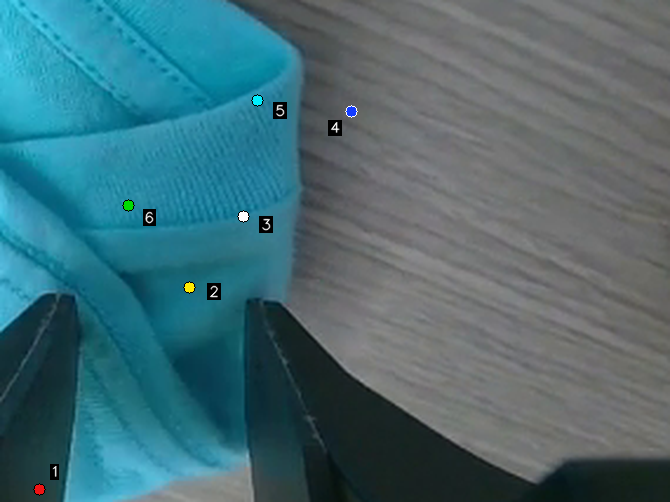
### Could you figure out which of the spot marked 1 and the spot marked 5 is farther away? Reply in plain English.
the spot marked 5

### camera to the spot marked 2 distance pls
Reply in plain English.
I'd say 6.0 in.

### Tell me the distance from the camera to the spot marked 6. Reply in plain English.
Roughly 5.6 in from the viewpoint.

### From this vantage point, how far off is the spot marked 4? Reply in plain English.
That's 5.9 in.

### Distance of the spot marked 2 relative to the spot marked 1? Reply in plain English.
It comes to 2.2 in.

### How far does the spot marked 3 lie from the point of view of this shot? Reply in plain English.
I'd say 5.8 in.

